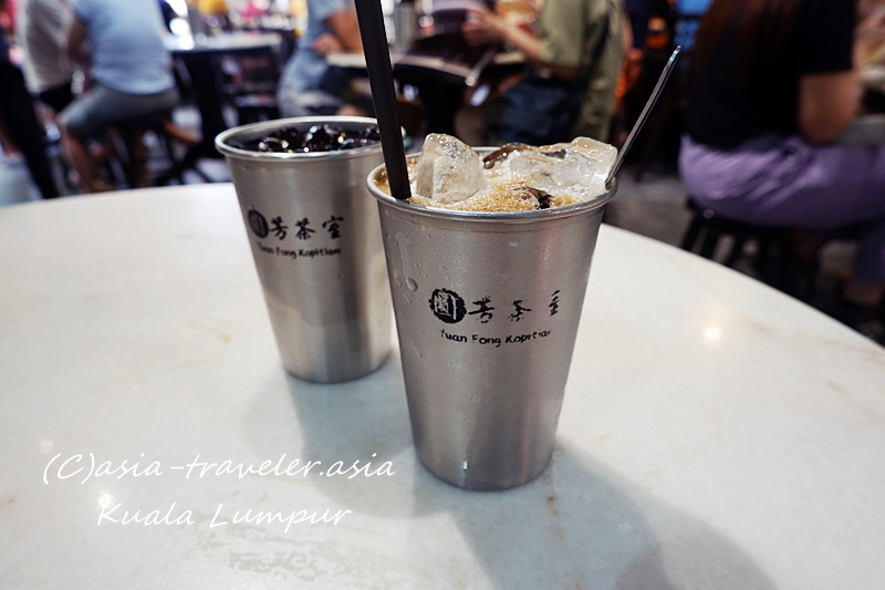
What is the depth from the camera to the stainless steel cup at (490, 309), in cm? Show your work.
Edges: (490, 212), (490, 490)
Real size parallel to the image plane ≈ 11.2 cm
Size in pixels = 490 - 212 = 278 px
Focal length ≈ 570 px
Depth = focal length × real size / size in pixels = 570 × 11.2 / 278 = 23.0 cm
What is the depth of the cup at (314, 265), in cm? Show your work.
Edges: (290, 119), (346, 382)
Real size parallel to the image plane ≈ 14.0 cm
Size in pixels = √((346 - 290)² + (382 - 119)²) = 269 px
Depth = focal length × real size / size in pixels = 570 × 14.0 / 269 = 29.7 cm
